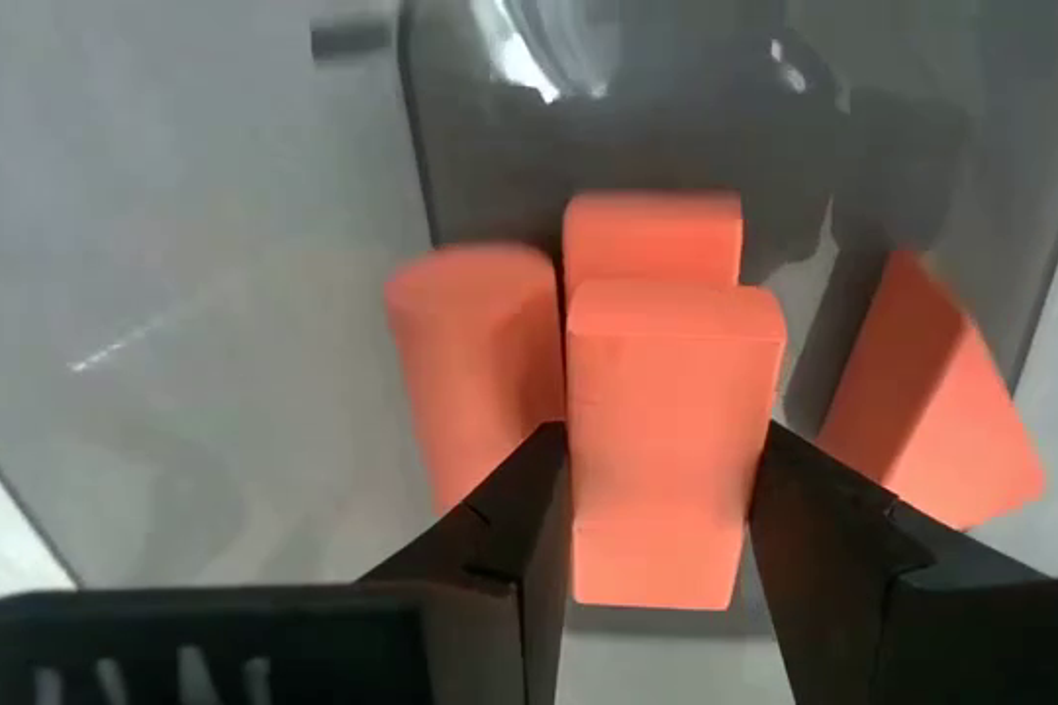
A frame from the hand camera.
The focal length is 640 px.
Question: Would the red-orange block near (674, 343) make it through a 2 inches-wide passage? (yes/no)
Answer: yes

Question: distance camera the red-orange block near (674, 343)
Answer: ~3.3 inches

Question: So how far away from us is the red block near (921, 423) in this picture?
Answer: ~4.2 inches

